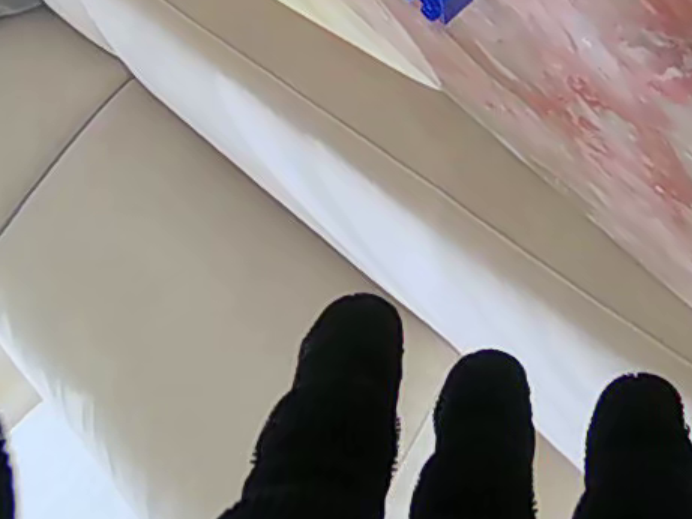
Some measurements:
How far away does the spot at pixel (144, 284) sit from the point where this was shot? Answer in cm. 63.1 cm.
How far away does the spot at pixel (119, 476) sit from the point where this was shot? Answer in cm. 58.1 cm.
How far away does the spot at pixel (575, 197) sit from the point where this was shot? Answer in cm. 53.2 cm.
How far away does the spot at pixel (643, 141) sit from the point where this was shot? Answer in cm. 34.2 cm.
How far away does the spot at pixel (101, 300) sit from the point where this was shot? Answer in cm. 63.5 cm.
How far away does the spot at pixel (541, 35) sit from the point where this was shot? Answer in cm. 34.5 cm.
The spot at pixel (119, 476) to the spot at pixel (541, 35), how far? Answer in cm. They're about 41.2 cm apart.
